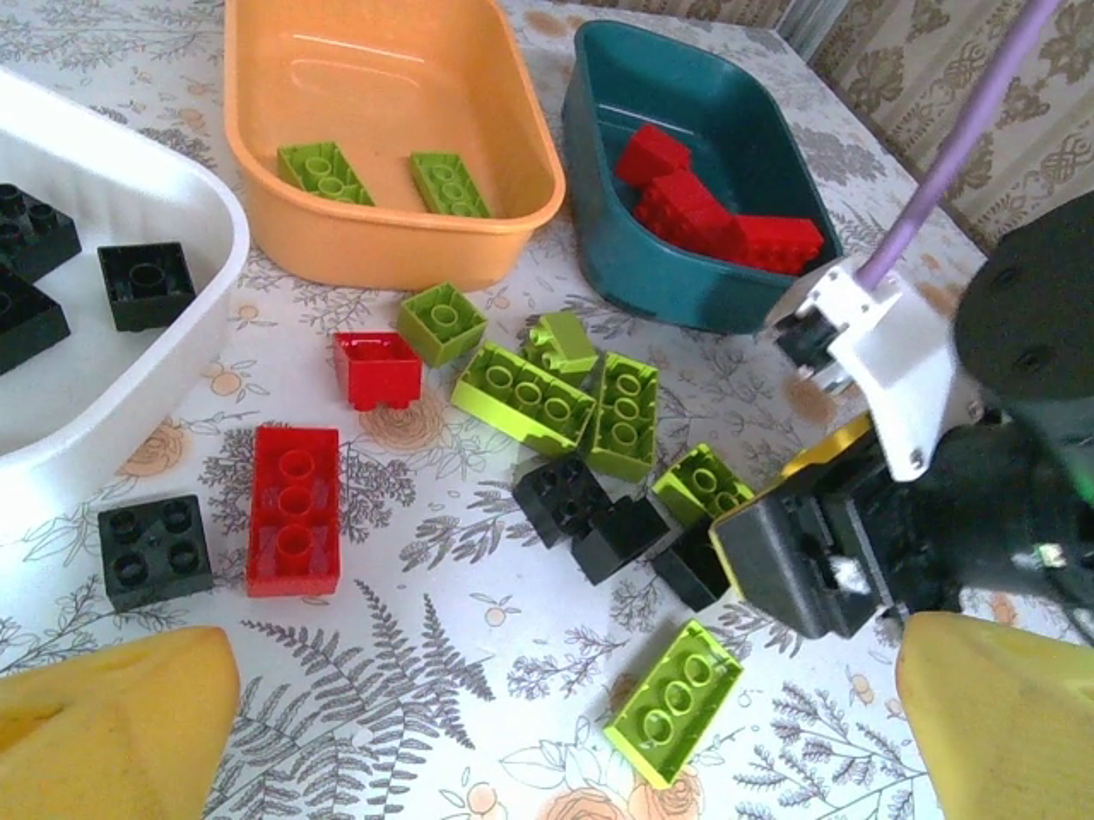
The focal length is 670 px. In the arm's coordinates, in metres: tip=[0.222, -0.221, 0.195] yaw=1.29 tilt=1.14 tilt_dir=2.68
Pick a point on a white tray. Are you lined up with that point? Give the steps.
White tray: pixel (62, 445)
Where the gripper would land if lowered vertically: (379, 807)
Offset right in the picture: about -0.115 m
Offset up in the picture: about 0.081 m
Picture right, in the arm's axes = (cos(yaw), sin(yaw)) = (cos(1.29), sin(1.29)) = (0.277, 0.961)
Picture up, in the arm's axes = (-sin(yaw), cos(yaw)) = (-0.961, 0.277)
Move = offset right * picture right + offset up * picture up = -0.115 * (0.277, 0.961) + 0.081 * (-0.961, 0.277) = (-0.110, -0.088) m
Goal = tip + move = (0.222, -0.221) + (-0.110, -0.088) = (0.112, -0.309) m
Length of the move = sqrt((-0.110)^2 + (-0.088)^2) = 0.141 m
Lined up (within 0.02 m)? 0.141 >= 0.02, so no
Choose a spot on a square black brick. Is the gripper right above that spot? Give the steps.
Square black brick: pixel (149, 286)
Where the gripper would land if lowered vertically: (379, 807)
Offset right in the picture: about -0.128 m
Offset up in the picture: about 0.182 m
Picture right, in the arm's axes = (cos(yaw), sin(yaw)) = (cos(1.29), sin(1.29)) = (0.277, 0.961)
Picture up, in the arm's axes = (-sin(yaw), cos(yaw)) = (-0.961, 0.277)
Move = offset right * picture right + offset up * picture up = -0.128 * (0.277, 0.961) + 0.182 * (-0.961, 0.277) = (-0.210, -0.073) m
Goal = tip + move = (0.222, -0.221) + (-0.210, -0.073) = (0.012, -0.294) m
Length of the move = sqrt((-0.210)^2 + (-0.073)^2) = 0.222 m
Lined up (within 0.02 m)? 0.222 >= 0.02, so no
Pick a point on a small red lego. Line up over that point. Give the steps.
Small red lego: pixel (655, 154)
Where the gripper would land if lowered vertically: (379, 807)
Offset right in the picture: about 0.122 m
Offset up in the picture: about 0.390 m
Picture right, in the arm's axes = (cos(yaw), sin(yaw)) = (cos(1.29), sin(1.29)) = (0.277, 0.961)
Picture up, in the arm's axes = (-sin(yaw), cos(yaw)) = (-0.961, 0.277)
Move = offset right * picture right + offset up * picture up = 0.122 * (0.277, 0.961) + 0.390 * (-0.961, 0.277) = (-0.341, 0.225) m
Goal = tip + move = (0.222, -0.221) + (-0.341, 0.225) = (-0.119, 0.004) m
Length of the move = sqrt((-0.341)^2 + 0.225^2) = 0.409 m
Lined up before the move (within 0.02 m)? 0.409 >= 0.02, so no
